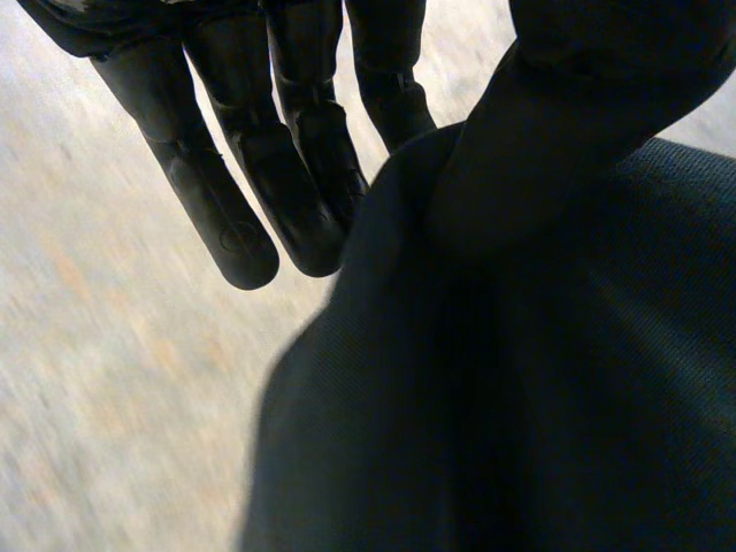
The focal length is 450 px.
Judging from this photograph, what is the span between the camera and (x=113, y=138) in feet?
1.97

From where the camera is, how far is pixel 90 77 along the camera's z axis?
0.61 meters

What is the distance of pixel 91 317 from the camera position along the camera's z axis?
1.856 ft

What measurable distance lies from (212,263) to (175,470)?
26.8cm

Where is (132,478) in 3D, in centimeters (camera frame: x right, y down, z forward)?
(-29.0, 24.5, 55.0)

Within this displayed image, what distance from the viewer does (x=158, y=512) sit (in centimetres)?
55.0

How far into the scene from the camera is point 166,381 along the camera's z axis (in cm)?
57.6

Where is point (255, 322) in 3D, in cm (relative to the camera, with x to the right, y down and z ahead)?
(-15.4, 5.8, 61.4)

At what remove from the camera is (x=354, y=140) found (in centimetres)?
69.5

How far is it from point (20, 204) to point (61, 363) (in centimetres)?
20.7

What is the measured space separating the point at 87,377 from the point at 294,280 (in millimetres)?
285

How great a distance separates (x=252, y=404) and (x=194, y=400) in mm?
73

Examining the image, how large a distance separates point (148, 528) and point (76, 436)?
0.14 meters

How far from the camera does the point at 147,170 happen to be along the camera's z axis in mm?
606

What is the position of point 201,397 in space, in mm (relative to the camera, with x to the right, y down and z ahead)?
(-217, 153, 583)

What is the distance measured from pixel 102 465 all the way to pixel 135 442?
1.68 inches

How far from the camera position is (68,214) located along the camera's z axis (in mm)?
572

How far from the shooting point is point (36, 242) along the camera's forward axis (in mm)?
559
